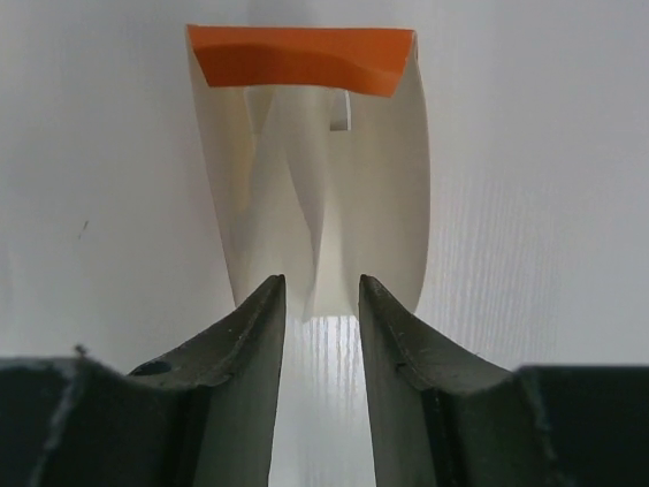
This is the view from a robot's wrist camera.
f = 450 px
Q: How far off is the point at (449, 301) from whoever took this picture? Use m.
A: 0.266
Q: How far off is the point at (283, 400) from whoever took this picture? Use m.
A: 0.263
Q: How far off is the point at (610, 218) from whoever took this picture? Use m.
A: 0.272
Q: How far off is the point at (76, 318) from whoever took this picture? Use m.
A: 0.235
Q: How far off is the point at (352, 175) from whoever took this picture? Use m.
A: 0.241
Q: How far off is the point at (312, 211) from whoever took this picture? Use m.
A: 0.239
